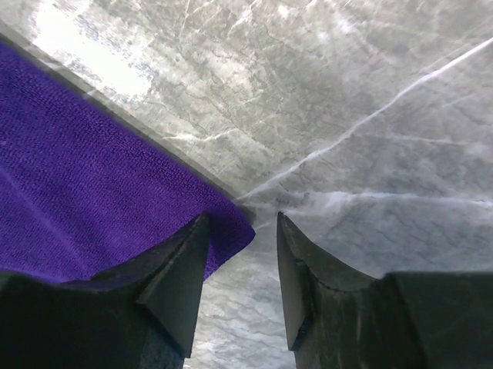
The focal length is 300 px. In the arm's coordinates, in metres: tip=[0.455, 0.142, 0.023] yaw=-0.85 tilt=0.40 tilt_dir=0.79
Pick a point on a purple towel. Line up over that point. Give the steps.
Purple towel: at (78, 193)
Where the gripper would land: (242, 218)
Error right in the picture ≈ -0.081 m
Error up in the picture ≈ 0.012 m
Picture right, in the arm's axes = (cos(yaw), sin(yaw)) = (cos(-0.85), sin(-0.85)) = (0.660, -0.751)
Picture up, in the arm's axes = (-sin(yaw), cos(yaw)) = (0.751, 0.660)
Move = error right × picture right + error up × picture up = -0.081 × (0.660, -0.751) + 0.012 × (0.751, 0.660) = (-0.044, 0.069) m
Target = tip + move = (0.455, 0.142) + (-0.044, 0.069) = (0.411, 0.211) m
Length of the move = √((-0.044)² + 0.069²) = 0.082 m
Lined up before moving (within 0.02 m)? 0.082 ≥ 0.02, so no
